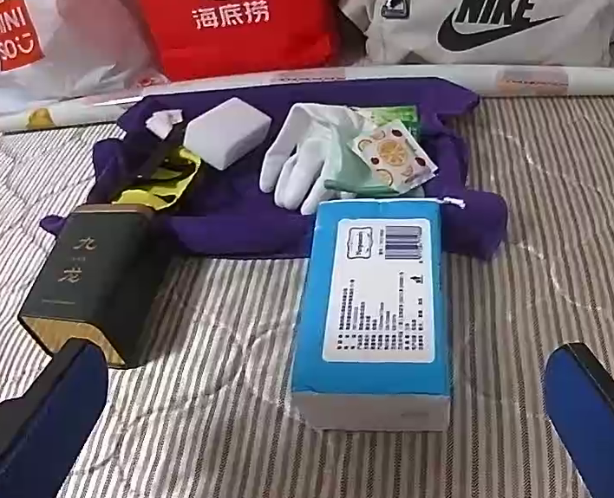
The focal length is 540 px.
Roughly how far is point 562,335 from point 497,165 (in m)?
0.192

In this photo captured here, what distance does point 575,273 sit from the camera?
0.382 meters

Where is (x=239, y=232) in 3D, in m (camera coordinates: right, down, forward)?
(-0.054, -0.013, 0.427)

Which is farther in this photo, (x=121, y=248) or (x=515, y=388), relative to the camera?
(x=121, y=248)

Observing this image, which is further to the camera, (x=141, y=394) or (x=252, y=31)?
(x=252, y=31)

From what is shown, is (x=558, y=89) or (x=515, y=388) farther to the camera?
(x=558, y=89)

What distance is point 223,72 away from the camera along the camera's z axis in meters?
0.648

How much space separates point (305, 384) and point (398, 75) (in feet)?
1.221

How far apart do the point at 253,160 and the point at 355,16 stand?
0.225 m

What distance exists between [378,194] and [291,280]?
99mm

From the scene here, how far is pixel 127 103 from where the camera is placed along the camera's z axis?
0.606 m

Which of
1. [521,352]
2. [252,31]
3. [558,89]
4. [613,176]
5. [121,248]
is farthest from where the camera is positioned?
[252,31]

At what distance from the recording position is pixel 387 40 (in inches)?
22.29

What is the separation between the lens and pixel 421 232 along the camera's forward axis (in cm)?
35.8

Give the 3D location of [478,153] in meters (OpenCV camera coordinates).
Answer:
(0.167, -0.091, 0.495)

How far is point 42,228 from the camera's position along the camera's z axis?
0.485 metres

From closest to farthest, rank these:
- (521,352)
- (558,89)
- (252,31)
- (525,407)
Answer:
(525,407)
(521,352)
(558,89)
(252,31)

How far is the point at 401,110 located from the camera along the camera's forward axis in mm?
509

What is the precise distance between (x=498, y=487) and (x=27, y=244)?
0.487 meters

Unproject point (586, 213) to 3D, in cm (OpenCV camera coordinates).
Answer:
(24.3, -2.7, 42.0)

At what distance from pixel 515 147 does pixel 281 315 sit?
0.932 feet

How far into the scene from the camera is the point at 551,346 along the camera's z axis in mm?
346

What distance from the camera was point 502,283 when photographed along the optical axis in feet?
1.277
